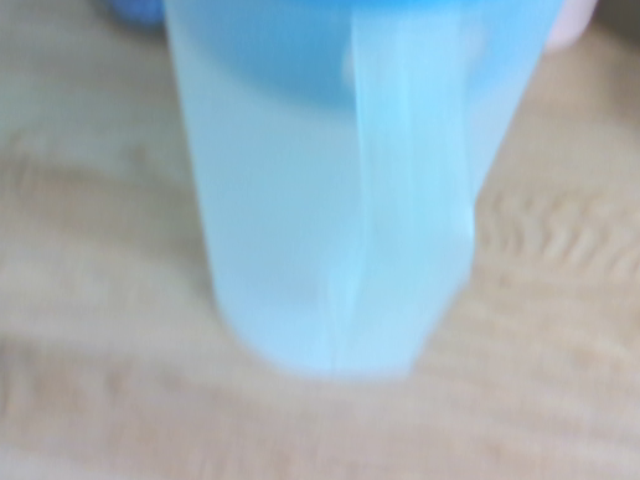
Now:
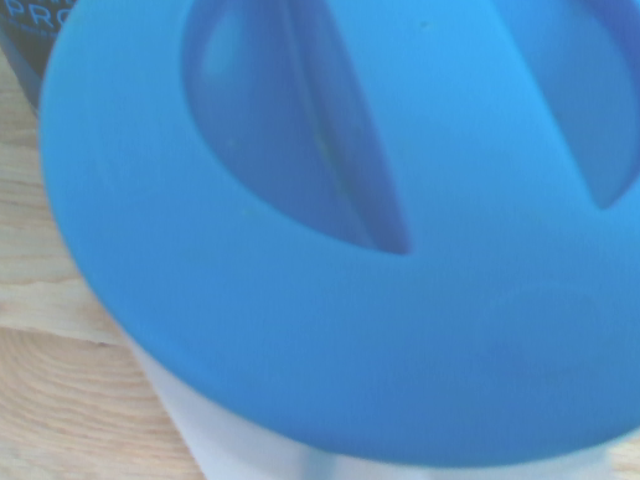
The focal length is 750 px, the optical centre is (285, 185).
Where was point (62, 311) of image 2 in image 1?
[103, 153]
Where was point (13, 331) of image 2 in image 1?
[62, 165]
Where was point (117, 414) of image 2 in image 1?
[147, 228]
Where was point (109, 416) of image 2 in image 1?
[141, 228]
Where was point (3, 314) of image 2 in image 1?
[54, 152]
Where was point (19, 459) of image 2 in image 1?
[67, 255]
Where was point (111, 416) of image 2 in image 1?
[142, 228]
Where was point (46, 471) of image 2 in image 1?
[89, 265]
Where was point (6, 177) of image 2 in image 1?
[56, 53]
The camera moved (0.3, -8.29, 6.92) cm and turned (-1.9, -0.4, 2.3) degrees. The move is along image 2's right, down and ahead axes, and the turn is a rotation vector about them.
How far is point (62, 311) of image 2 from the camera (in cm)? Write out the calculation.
In image 1: (103, 153)
Lens distortion: small
With the camera's turn undone = (103, 153) rotated by (1.9, 0.4, -2.3) degrees = (107, 135)
Parallax in y = 135 - 311 = -176 px
Pixels from centre = 135 - 185 = -50 px
Depth = (focal length * move down - pixels from centre * move ahead) / parallax = (750 * (-8.29) - (-50) * 6.92) / (-176) = (-6217.5 - (-346)) / (-176) = -5871.5 / (-176) = 33.4 cm
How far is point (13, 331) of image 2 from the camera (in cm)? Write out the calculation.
In image 1: (62, 165)
Lens distortion: small
With the camera's turn undone = (62, 165) rotated by (1.9, 0.4, -2.3) degrees = (66, 149)
Parallax in y = 149 - 331 = -182 px
Pixels from centre = 149 - 185 = -36 px
Depth = (focal length * move down - pixels from centre * move ahead) / parallax = (750 * (-8.29) - (-36) * 6.92) / (-182) = (-6217.5 - (-249.12)) / (-182) = -5968.38 / (-182) = 32.8 cm
